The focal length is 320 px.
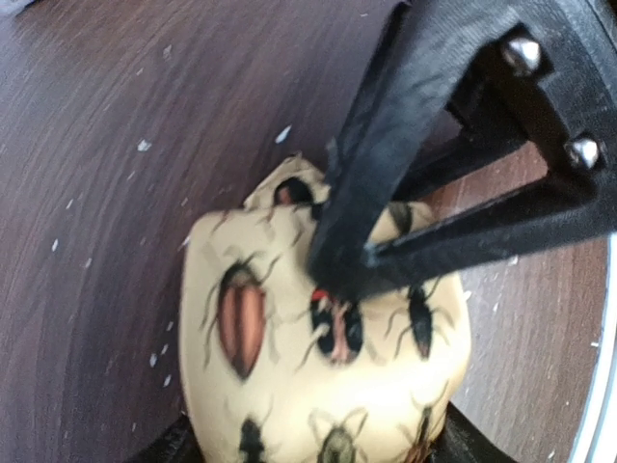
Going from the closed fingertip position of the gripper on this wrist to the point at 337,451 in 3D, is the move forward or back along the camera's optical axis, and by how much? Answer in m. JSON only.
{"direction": "back", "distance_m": 0.033}

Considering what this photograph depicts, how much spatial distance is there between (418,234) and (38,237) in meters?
0.176

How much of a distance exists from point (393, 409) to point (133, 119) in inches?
6.64

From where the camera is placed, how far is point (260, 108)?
5.59 inches

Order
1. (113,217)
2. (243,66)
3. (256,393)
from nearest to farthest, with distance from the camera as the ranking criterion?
1. (256,393)
2. (113,217)
3. (243,66)

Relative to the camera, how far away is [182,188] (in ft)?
0.431

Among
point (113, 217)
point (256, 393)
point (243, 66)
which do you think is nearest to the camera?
point (256, 393)

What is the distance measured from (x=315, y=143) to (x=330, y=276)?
0.083 meters

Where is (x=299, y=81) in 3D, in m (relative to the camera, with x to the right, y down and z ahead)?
(-0.009, -0.078, 0.146)

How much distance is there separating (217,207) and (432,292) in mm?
92

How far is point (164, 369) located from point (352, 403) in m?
0.086

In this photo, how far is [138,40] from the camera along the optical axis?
0.514ft

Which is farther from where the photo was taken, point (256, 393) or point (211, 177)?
point (211, 177)

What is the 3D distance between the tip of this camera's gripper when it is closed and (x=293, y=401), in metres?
0.037

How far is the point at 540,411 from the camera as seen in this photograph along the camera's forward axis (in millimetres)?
109

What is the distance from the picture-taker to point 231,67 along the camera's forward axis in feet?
0.489

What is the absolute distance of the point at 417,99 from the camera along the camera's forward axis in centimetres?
4.7

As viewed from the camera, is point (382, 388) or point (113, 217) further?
point (113, 217)

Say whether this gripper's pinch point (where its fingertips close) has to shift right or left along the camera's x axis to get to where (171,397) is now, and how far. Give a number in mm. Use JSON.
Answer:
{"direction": "left", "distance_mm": 59}

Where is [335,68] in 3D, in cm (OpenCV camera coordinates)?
(0.9, -8.8, 14.9)

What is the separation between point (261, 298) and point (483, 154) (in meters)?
0.090

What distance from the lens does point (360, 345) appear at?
6.8 cm

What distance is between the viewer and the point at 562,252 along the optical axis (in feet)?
0.418

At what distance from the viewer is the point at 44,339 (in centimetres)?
11.2

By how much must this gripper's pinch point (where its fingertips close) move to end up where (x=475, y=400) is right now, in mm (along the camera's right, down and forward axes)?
(64, 13, 18)

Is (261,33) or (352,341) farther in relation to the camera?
(261,33)

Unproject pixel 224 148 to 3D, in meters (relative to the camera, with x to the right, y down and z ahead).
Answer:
(-0.042, -0.041, 0.136)
